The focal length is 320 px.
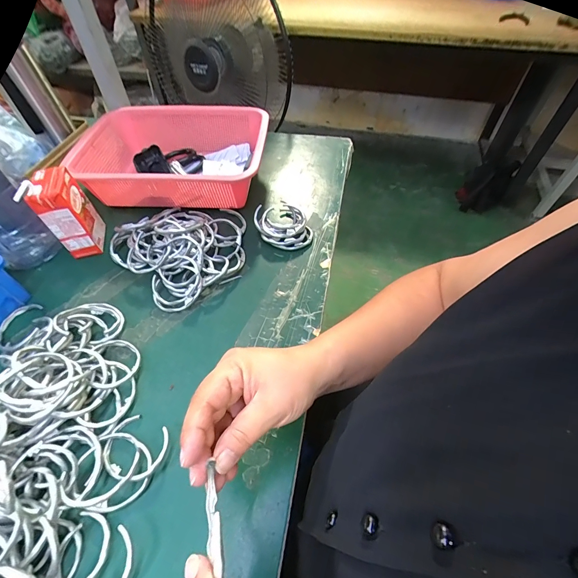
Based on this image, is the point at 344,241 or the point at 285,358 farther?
the point at 344,241

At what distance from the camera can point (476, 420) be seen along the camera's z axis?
162 millimetres

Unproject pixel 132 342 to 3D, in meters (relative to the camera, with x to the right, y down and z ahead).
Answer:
(-0.189, 0.065, 0.381)

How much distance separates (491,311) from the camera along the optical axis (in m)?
0.198

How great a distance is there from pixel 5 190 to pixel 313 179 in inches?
17.38

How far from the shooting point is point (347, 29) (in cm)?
102.4

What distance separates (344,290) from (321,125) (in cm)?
121.6

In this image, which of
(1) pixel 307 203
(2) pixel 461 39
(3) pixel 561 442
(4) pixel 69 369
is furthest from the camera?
(2) pixel 461 39

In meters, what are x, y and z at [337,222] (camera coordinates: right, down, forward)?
(0.077, -0.107, 0.502)

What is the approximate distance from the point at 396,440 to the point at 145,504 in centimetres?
23.7

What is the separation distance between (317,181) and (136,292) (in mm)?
344

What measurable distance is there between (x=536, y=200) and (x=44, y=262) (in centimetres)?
208.4

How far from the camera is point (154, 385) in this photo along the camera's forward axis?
0.349m

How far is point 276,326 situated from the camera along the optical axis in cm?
38.8

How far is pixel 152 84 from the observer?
1.495 meters

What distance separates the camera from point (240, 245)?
1.518 ft

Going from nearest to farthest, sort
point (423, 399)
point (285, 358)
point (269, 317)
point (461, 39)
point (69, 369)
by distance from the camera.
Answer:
point (423, 399)
point (285, 358)
point (69, 369)
point (269, 317)
point (461, 39)

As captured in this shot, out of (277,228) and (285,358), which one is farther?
(277,228)

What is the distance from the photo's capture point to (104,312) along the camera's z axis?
40.1cm

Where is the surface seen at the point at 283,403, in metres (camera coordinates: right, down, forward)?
(-0.004, 0.082, 0.226)

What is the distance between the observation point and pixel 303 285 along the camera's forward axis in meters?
0.425

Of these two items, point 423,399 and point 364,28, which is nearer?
point 423,399

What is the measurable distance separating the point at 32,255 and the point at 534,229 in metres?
0.608
